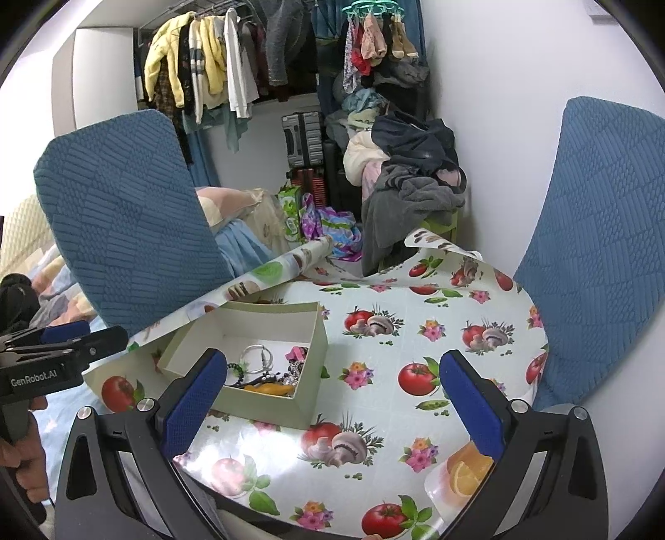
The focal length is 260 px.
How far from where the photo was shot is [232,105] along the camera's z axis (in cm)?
109.4

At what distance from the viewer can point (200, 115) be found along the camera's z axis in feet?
3.574

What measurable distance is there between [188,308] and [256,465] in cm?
28.4

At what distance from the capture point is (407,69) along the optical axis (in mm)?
1090

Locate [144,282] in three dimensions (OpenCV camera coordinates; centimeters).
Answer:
(-33.6, 0.9, 37.5)

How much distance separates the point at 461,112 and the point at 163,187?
119.4 cm

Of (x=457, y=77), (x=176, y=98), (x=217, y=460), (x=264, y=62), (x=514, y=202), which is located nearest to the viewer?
(x=217, y=460)

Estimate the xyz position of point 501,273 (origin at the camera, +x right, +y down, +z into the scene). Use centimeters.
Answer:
(38.5, -0.8, 48.1)

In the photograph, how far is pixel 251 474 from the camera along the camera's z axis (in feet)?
0.932

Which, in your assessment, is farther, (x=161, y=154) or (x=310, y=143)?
(x=310, y=143)

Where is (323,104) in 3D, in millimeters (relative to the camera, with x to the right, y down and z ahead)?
(-55, -1392, 1713)

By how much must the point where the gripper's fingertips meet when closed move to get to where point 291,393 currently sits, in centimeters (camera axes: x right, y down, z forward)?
(-6.5, 15.3, 25.6)

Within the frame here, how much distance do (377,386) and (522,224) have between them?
1.980ft

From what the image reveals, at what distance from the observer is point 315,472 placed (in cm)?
28.6

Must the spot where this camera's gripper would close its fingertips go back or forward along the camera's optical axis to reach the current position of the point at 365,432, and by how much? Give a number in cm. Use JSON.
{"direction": "forward", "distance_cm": 19.6}

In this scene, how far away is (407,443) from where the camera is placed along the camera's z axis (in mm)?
306

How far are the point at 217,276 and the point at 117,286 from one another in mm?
282

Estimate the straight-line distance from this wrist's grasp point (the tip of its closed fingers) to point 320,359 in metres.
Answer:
0.303

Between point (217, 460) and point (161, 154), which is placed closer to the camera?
point (217, 460)

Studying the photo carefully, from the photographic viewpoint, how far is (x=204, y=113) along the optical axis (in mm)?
1491

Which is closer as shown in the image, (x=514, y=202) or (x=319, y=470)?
(x=319, y=470)

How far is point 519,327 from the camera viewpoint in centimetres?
40.6

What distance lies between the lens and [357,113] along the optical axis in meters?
1.356

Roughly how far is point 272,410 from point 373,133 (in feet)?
4.036

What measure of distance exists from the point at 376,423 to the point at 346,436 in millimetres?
49

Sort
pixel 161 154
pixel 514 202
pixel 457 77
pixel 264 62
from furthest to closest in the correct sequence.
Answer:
pixel 264 62 → pixel 457 77 → pixel 514 202 → pixel 161 154

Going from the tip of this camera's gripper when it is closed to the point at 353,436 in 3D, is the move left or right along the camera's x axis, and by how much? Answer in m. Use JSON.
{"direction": "right", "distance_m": 0.033}
